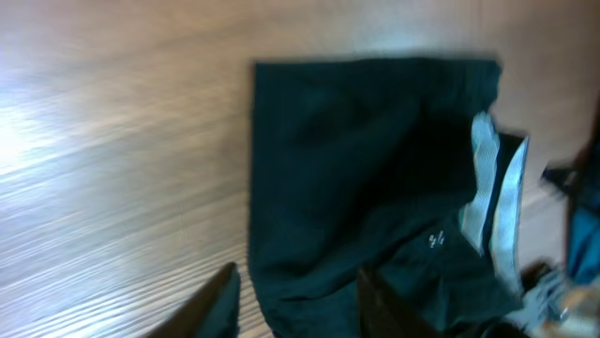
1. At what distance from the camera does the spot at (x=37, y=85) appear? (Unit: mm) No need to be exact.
approximately 214 mm
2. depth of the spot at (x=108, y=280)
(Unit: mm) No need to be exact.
approximately 256 mm
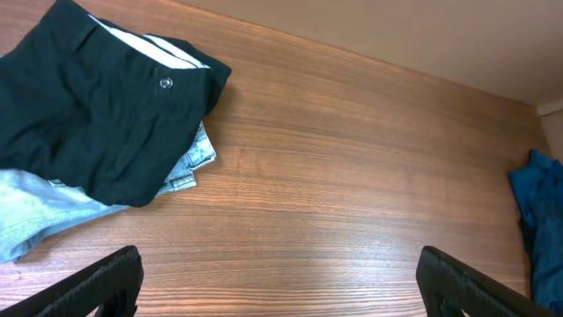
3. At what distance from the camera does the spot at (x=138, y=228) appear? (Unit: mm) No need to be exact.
approximately 397 mm
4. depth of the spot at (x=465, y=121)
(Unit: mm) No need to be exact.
approximately 743 mm
